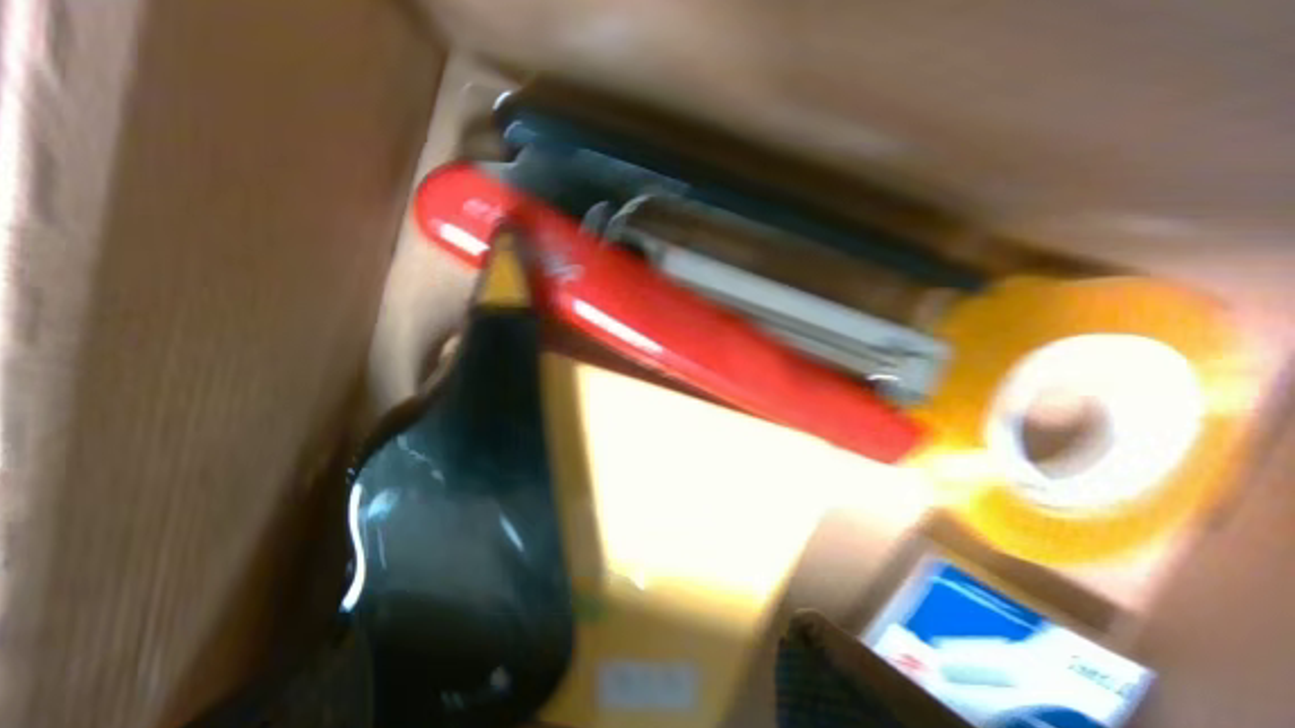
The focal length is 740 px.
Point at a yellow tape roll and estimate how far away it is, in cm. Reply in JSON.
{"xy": [1076, 509], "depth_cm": 14.3}
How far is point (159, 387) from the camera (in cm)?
7.6
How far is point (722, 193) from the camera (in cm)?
13.1
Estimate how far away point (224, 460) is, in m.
0.097
